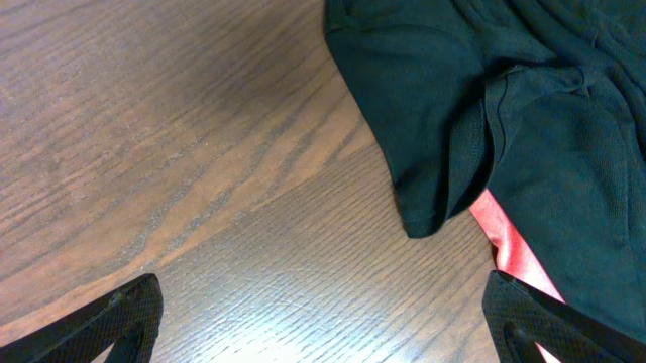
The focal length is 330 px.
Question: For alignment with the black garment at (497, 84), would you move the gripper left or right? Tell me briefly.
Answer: The black garment at (497, 84)? right.

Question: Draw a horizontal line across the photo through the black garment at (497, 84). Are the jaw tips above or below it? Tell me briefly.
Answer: The jaw tips appear below the black garment at (497, 84) in the photo.

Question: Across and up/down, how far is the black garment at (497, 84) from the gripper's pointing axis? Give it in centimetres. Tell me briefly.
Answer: Shift 12.7 centimeters right and 3.7 centimeters up.

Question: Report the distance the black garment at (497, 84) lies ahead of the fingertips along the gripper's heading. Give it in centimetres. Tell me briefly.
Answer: 17.3 centimeters forward.

